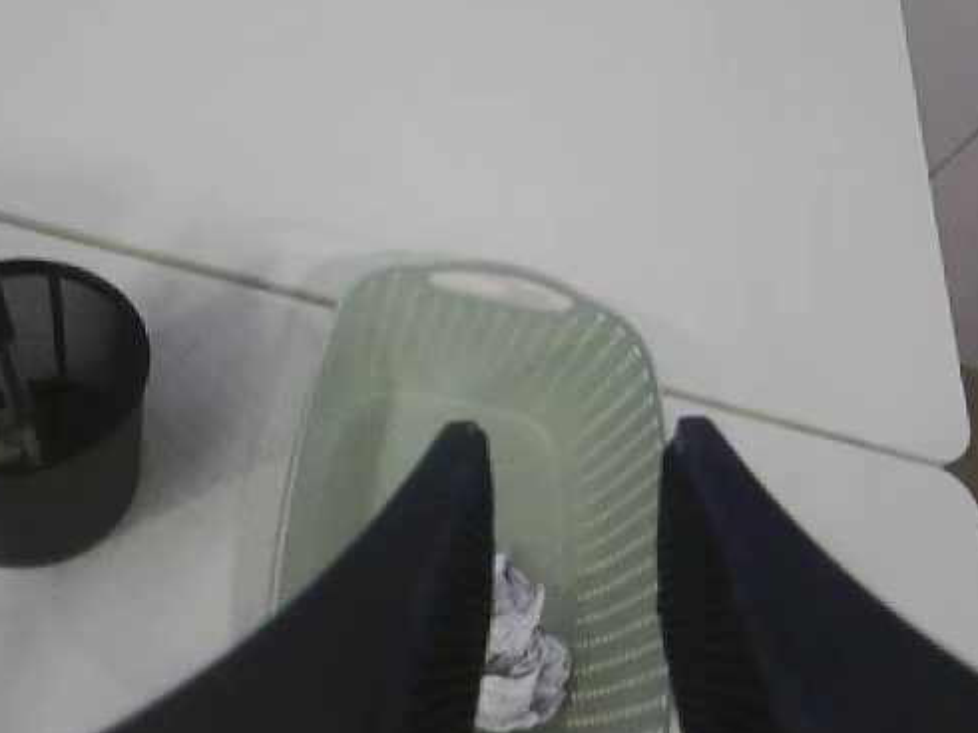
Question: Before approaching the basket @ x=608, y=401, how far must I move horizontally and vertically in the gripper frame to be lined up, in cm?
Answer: 2.3 centimeters right and 19.5 centimeters down.

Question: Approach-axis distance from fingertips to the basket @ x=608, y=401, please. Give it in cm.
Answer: 30.2 centimeters.

